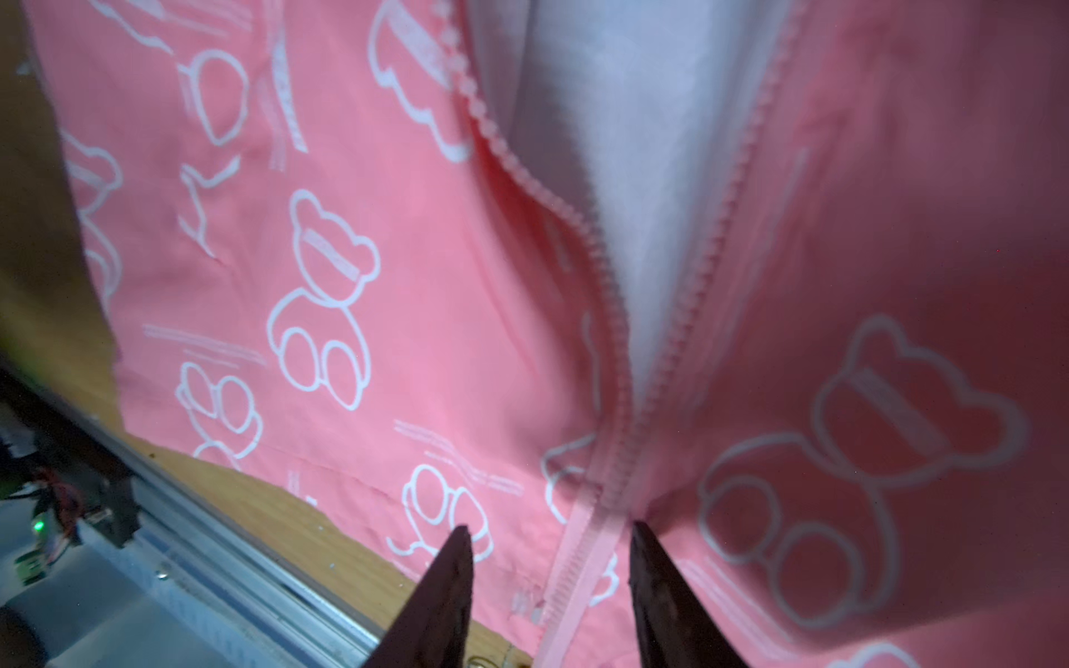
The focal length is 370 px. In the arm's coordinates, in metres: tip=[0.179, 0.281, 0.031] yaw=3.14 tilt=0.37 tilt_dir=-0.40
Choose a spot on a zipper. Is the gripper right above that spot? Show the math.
Zipper: pixel (610, 497)
Spot straight below the gripper: (554, 506)
Error right in the image ~ 0.016 m
Error up in the image ~ 0.008 m
Image right, in the arm's axes = (cos(yaw), sin(yaw)) = (cos(3.14), sin(3.14)) = (-1.000, 0.002)
Image up, in the arm's axes = (-sin(yaw), cos(yaw)) = (-0.002, -1.000)
Move = error right * image right + error up * image up = 0.016 * (-1.000, 0.002) + 0.008 * (-0.002, -1.000) = (-0.016, -0.008) m
Target = tip + move = (0.179, 0.281) + (-0.016, -0.008) = (0.163, 0.273) m
Length of the move = sqrt((-0.016)**2 + (-0.008)**2) = 0.018 m
Lined up (within 0.02 m)? 0.018 < 0.02, so yes
